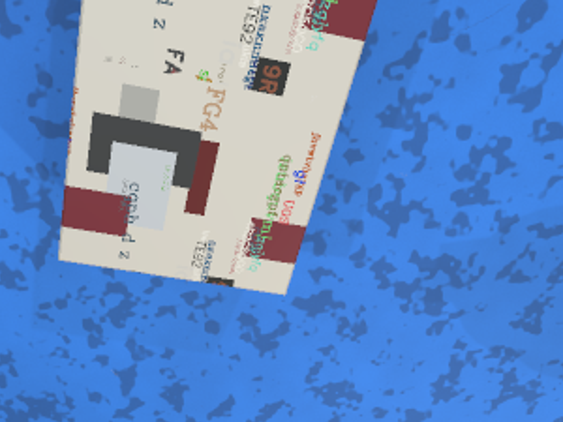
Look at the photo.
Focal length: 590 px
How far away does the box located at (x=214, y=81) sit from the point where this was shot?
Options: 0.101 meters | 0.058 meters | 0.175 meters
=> 0.175 meters
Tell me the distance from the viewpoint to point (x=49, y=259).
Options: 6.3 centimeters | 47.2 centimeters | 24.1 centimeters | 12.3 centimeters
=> 24.1 centimeters
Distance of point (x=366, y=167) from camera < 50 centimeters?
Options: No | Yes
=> Yes
